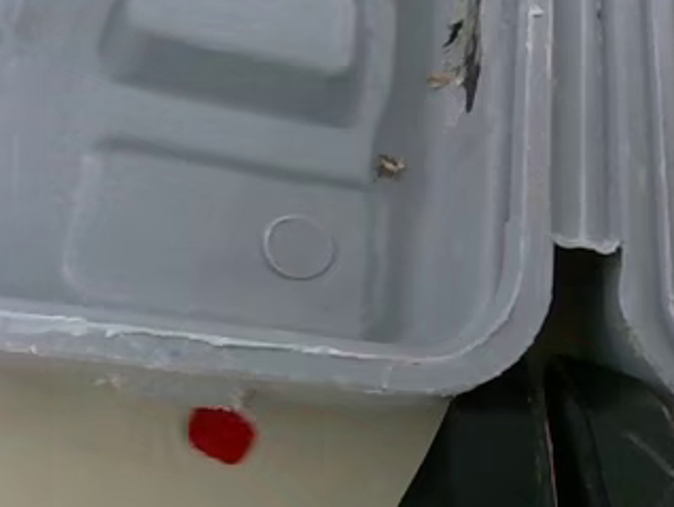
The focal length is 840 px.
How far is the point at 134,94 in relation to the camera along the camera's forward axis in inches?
3.92

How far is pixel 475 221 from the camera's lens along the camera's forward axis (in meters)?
0.09

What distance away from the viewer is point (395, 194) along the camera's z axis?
3.88 inches

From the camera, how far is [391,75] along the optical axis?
102mm

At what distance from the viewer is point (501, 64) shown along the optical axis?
8.9 cm

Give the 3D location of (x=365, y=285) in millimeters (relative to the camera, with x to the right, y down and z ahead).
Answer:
(4, 4, 96)

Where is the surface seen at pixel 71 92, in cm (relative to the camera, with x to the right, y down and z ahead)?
(-2.9, -1.8, 10.0)

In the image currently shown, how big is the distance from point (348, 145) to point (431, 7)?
2.1 cm

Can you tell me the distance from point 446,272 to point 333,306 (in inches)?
0.54

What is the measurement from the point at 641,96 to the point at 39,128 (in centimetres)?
6.7

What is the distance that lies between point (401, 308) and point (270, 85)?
0.03 meters

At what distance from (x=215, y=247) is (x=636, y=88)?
0.05 m

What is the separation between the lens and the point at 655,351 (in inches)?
3.05

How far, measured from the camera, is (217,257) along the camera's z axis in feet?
0.32

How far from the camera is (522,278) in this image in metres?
0.08

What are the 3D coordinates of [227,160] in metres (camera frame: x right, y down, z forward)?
(-0.012, -0.011, 0.099)

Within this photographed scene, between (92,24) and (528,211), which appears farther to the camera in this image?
(92,24)

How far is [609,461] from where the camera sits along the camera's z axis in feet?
0.22

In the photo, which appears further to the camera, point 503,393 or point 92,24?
point 92,24
